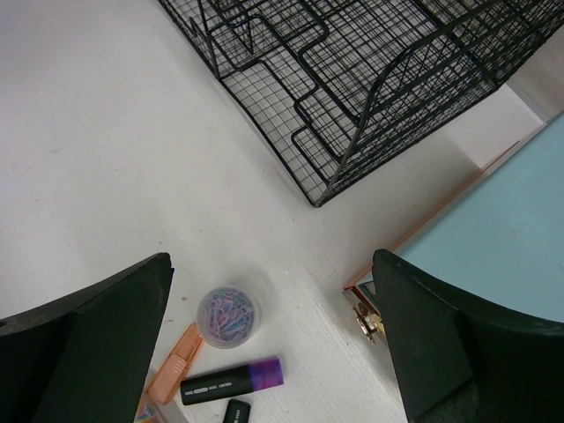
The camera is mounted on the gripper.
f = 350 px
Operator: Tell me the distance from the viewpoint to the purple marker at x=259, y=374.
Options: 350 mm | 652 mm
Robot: 350 mm
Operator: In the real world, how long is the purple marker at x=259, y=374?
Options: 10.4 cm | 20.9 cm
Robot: 10.4 cm
